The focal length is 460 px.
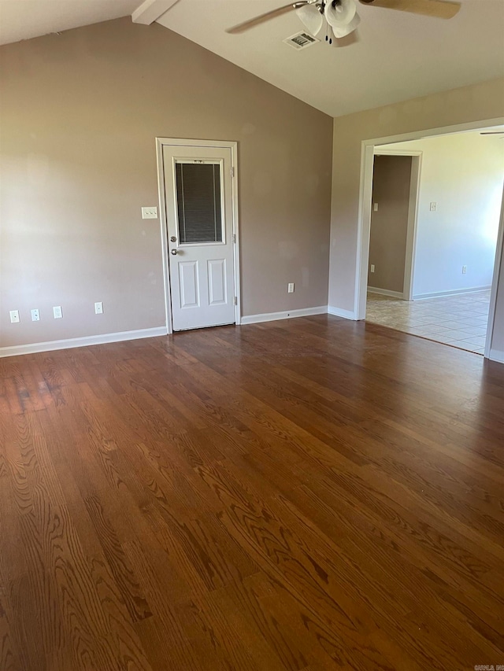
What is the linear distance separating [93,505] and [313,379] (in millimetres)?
2164

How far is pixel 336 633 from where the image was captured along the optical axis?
158cm

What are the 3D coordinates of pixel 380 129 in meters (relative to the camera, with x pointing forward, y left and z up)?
(5.25, -1.46, 2.33)

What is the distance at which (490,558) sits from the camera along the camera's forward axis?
6.23 feet

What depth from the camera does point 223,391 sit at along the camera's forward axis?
3699 millimetres

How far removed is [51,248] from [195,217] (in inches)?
63.3

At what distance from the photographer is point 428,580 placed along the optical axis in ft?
5.89

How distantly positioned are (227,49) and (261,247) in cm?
215

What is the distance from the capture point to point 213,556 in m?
1.94

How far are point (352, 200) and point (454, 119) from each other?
5.40 ft

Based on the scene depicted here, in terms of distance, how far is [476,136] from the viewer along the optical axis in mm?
7211

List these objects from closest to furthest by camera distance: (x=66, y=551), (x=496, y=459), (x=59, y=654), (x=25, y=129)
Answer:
(x=59, y=654) < (x=66, y=551) < (x=496, y=459) < (x=25, y=129)

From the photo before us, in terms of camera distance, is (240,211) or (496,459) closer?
(496,459)

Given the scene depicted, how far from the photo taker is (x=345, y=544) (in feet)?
6.54

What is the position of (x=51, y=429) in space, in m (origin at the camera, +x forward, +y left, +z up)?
(3.10, 1.34, -0.63)

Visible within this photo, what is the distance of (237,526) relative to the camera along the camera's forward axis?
6.97 feet

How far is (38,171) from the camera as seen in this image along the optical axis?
175 inches

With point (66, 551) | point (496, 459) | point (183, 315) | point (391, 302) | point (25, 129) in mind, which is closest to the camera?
point (66, 551)

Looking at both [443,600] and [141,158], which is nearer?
[443,600]

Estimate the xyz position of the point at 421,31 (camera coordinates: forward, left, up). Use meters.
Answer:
(3.58, -1.31, 2.35)

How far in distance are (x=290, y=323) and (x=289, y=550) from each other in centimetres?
410

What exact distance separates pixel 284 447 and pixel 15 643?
164 centimetres
